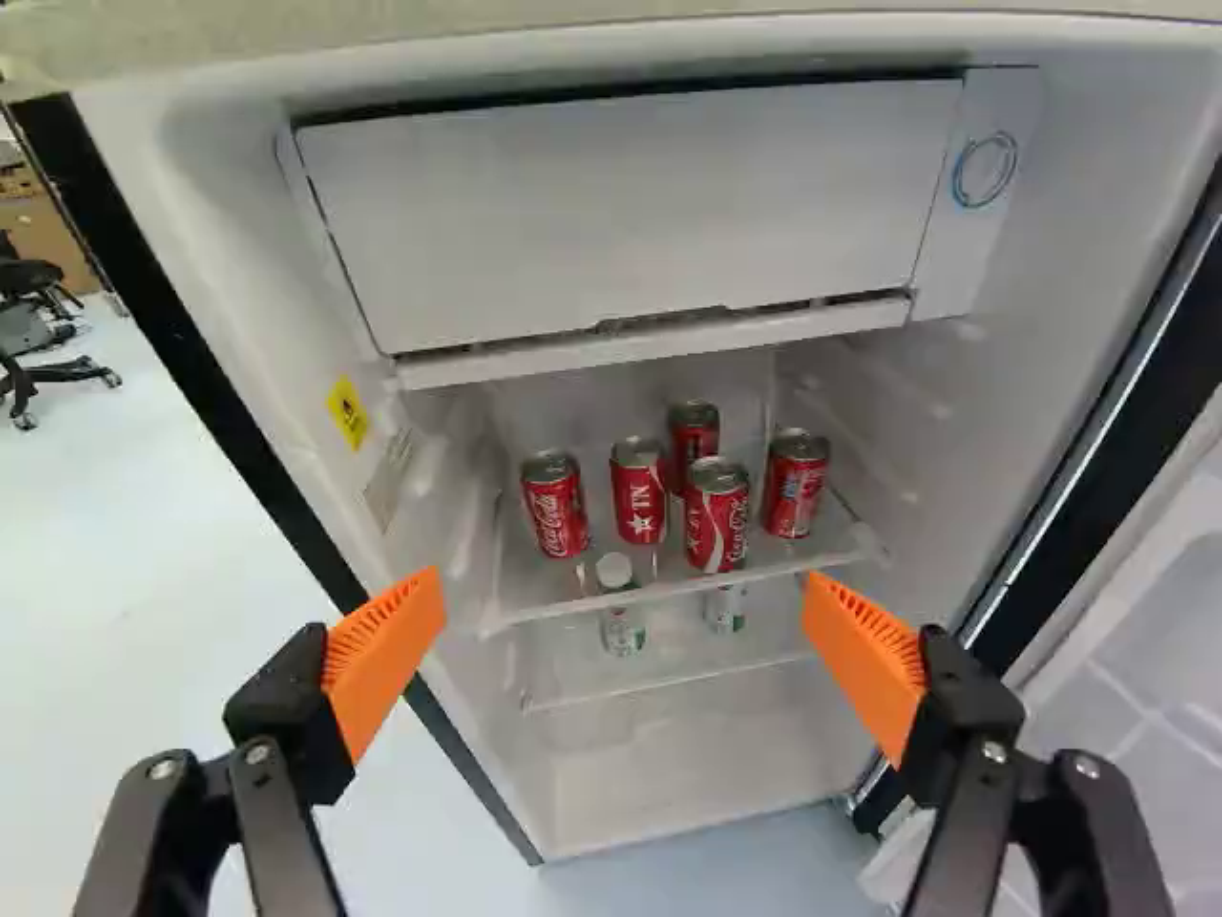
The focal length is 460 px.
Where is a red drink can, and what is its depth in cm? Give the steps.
Position in the image: (638, 495)
Opposite edges: (633, 436), (643, 543)
Size in pixels = sqrt((643 - 633)^2 + (543 - 436)^2) = 107 px
Physical size ≈ 11.1 cm
Depth = focal length * physical size / size in pixels = 460 * 11.1 / 107 = 47.7 cm
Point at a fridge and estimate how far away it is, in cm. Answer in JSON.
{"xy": [909, 237], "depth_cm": 27.4}
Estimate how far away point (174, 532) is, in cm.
119.4
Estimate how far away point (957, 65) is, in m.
0.23
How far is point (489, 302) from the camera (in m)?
0.25
